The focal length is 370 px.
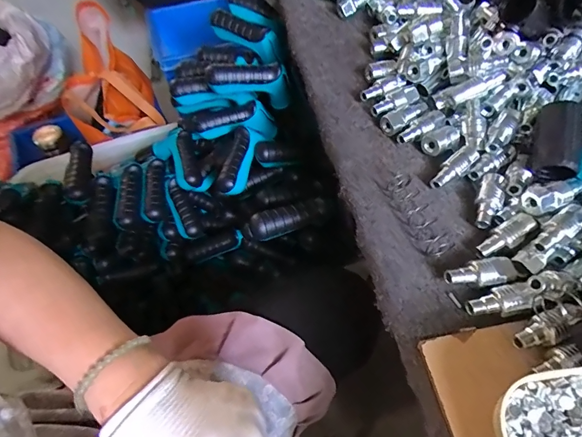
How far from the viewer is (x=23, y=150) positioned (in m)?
1.148

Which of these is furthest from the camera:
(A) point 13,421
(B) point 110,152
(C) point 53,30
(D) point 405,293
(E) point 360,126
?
(C) point 53,30

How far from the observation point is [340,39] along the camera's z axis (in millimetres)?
470

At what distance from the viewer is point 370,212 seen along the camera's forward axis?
1.118ft

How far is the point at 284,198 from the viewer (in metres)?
0.547

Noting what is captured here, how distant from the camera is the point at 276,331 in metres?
0.411

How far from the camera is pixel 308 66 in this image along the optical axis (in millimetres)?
455

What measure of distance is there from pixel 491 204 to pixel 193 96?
18.13 inches

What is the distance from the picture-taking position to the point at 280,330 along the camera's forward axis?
1.350 feet

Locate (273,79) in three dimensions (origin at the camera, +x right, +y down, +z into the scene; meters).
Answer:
(-0.026, -0.201, 0.537)

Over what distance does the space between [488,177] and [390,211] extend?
0.306ft

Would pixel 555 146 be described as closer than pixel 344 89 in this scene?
Yes

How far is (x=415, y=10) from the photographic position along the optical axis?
0.440 m

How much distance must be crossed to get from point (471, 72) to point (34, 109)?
1.239 meters

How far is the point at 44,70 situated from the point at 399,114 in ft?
3.794

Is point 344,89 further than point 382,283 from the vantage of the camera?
Yes

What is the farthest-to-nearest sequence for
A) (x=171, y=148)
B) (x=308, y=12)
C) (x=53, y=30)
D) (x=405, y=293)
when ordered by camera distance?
(x=53, y=30)
(x=171, y=148)
(x=308, y=12)
(x=405, y=293)

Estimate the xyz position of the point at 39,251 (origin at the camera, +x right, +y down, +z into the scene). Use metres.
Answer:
(-0.203, 0.027, 0.297)

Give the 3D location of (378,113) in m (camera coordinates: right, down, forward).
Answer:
(0.093, -0.110, 0.392)

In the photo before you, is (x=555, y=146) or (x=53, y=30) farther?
(x=53, y=30)

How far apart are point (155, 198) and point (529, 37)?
0.525m

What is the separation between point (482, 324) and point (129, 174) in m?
0.537

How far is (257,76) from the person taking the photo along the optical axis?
537mm
